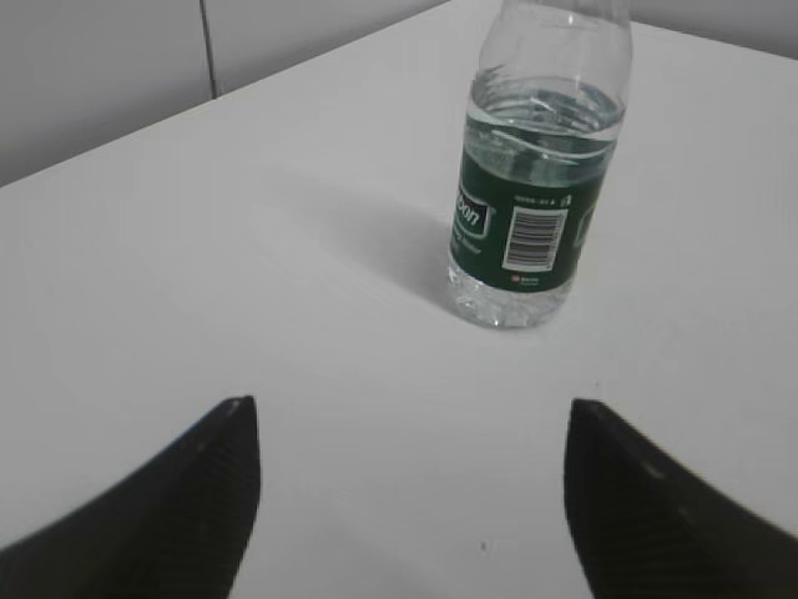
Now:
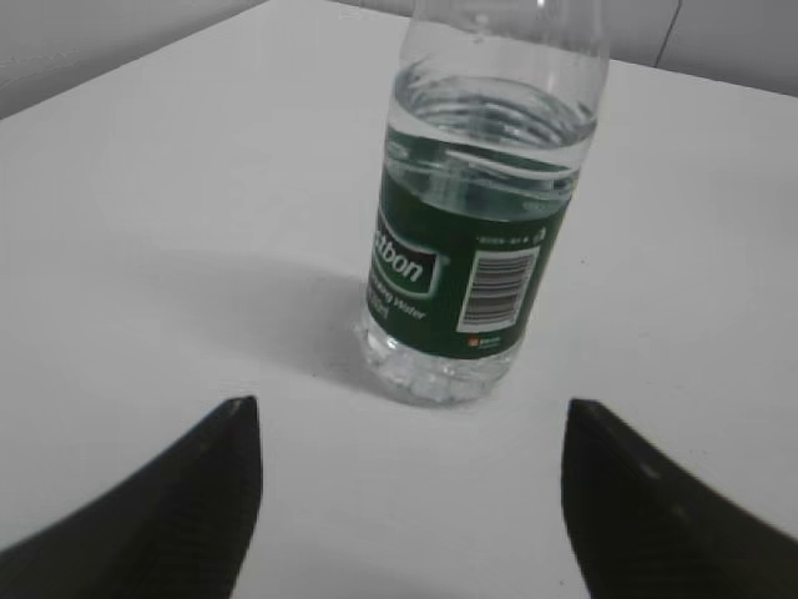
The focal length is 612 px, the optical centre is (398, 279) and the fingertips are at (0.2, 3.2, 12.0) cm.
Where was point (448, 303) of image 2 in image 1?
[495, 245]
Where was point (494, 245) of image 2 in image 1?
[527, 203]
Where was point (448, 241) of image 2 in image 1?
[496, 198]
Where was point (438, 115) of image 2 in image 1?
[502, 108]
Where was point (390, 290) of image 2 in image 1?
[460, 230]
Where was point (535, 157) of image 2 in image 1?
[571, 141]
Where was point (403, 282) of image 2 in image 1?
[467, 225]
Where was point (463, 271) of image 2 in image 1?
[505, 221]
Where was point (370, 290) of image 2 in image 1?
[452, 230]
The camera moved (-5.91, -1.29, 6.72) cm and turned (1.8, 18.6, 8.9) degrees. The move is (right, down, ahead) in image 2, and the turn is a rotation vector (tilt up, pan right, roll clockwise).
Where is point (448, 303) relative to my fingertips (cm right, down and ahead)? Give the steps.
Match in image 1: (495, 245)
Lens distortion: small
Without the rotation = (495, 245) rotated by (-1.8, -18.6, -8.9) degrees = (290, 265)
Parallax in x = 290 − 448 = -158 px
Pixels from centre = 290 − 398 = -108 px
Depth = (focal length × move right − pixels from centre × move ahead) ÷ parallax = (612 × (-5.91) − (-108) × 6.72) ÷ (-158) = (-3616.92 − (-725.76)) ÷ (-158) = -2891.16 ÷ (-158) = 18.3 cm
Right of the camera = (x − centre x) × depth ÷ focal length = (448 − 398) × 18.3 ÷ 612 = 1.5 cm
Down from the camera = (y − centre y) × depth ÷ focal length = (303 − 279) × 18.3 ÷ 612 = 0.7 cm
From the fingertips = (right, down, depth) − fingertips = (1.5, 0.7, 18.3) − (0.2, 3.2, 12.0) = (1.3, -2.5, 6.3) cm
Is that point where the fingertips would close? no
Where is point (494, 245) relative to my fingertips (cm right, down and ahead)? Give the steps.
Match in image 1: (527, 203)
Lens distortion: small
Without the rotation = (527, 203) rotated by (-1.8, -18.6, -8.9) degrees = (315, 220)
Parallax in x = 315 − 494 = -179 px
Pixels from centre = 315 − 398 = -83 px
Depth = (focal length × move right − pixels from centre × move ahead) ÷ parallax = (612 × (-5.91) − (-83) × 6.72) ÷ (-179) = (-3616.92 − (-557.76)) ÷ (-179) = -3059.16 ÷ (-179) = 17.1 cm
Right of the camera = (x − centre x) × depth ÷ focal length = (494 − 398) × 17.1 ÷ 612 = 2.7 cm
Down from the camera = (y − centre y) × depth ÷ focal length = (245 − 279) × 17.1 ÷ 612 = -1.0 cm
From the fingertips = (right, down, depth) − fingertips = (2.7, -1.0, 17.1) − (0.2, 3.2, 12.0) = (2.5, -4.2, 5.1) cm
Is that point where the fingertips would close? no
